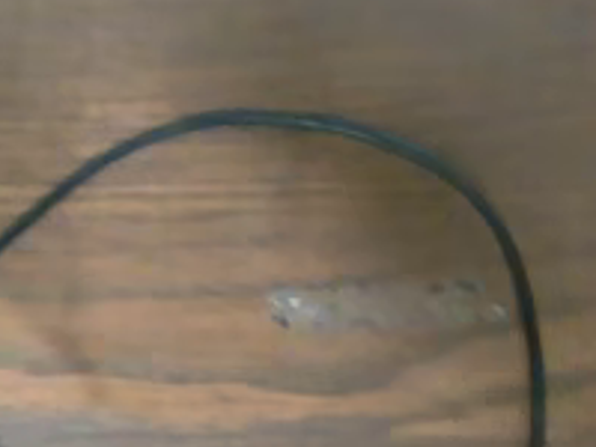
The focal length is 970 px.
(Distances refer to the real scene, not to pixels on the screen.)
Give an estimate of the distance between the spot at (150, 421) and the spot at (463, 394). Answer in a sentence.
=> The direct distance between the spot at (150, 421) and the spot at (463, 394) works out to 10.7 centimeters.
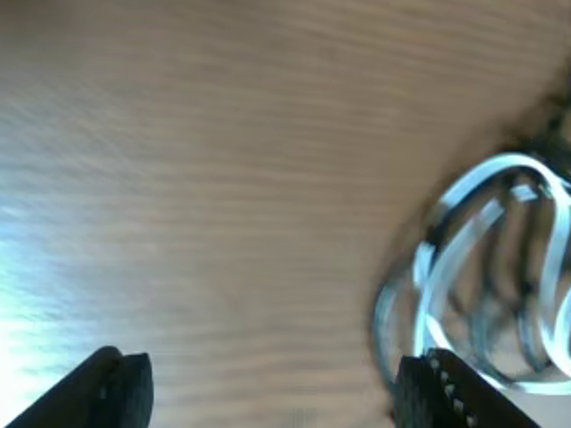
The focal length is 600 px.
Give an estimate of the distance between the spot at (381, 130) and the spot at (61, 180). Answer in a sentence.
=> The direct distance between the spot at (381, 130) and the spot at (61, 180) works out to 11.6 centimeters.
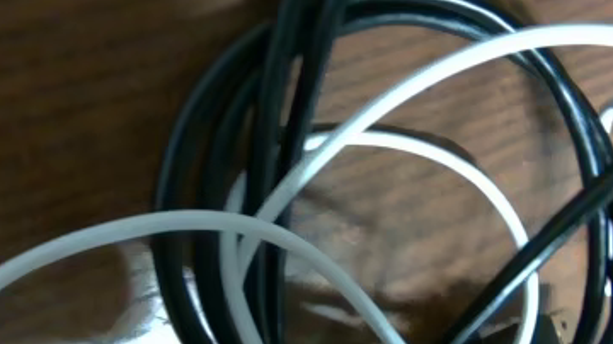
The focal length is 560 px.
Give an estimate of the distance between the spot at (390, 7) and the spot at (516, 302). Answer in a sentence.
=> The direct distance between the spot at (390, 7) and the spot at (516, 302) works out to 8.2 centimeters.
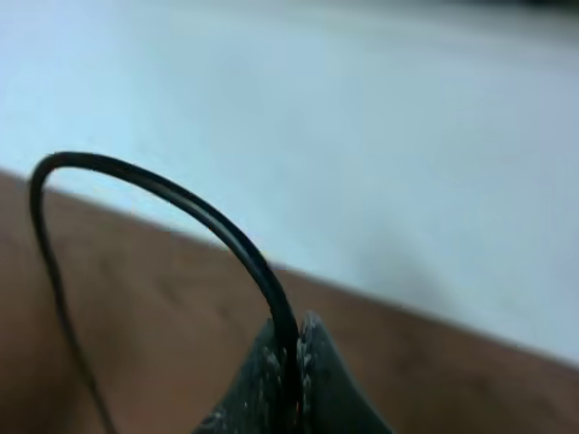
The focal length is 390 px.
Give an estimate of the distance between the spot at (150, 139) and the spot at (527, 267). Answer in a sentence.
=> The direct distance between the spot at (150, 139) and the spot at (527, 267) works out to 51.1 centimeters.
